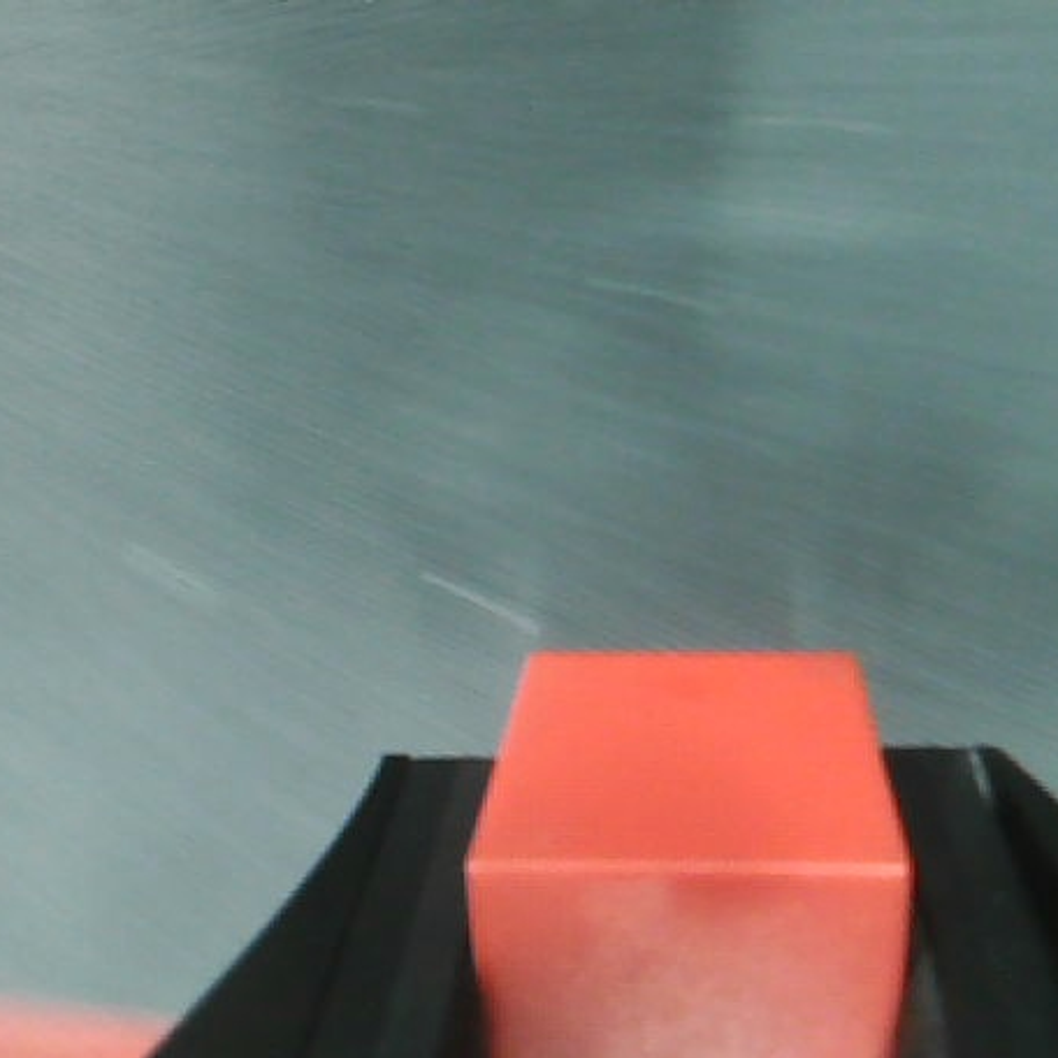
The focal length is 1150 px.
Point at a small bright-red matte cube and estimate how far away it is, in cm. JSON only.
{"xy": [690, 859], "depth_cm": 8.8}
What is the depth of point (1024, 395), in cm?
13.6
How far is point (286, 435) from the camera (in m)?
0.142
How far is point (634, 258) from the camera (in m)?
0.134
